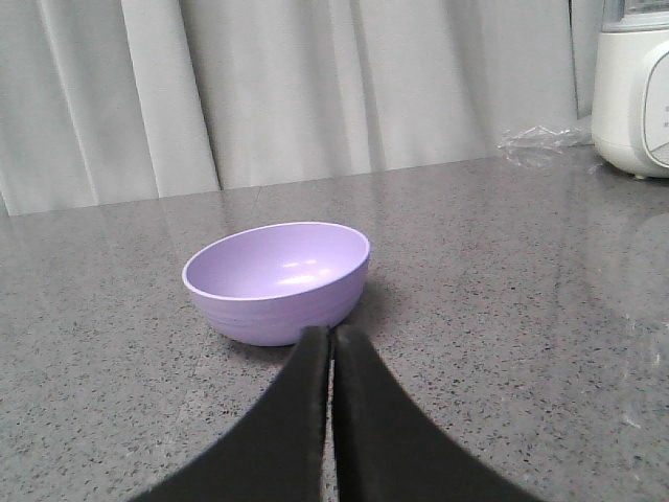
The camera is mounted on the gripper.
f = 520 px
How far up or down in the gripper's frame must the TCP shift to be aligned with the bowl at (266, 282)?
down 11.6cm

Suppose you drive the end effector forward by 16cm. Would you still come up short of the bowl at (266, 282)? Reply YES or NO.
YES

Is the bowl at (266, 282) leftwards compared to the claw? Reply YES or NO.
YES

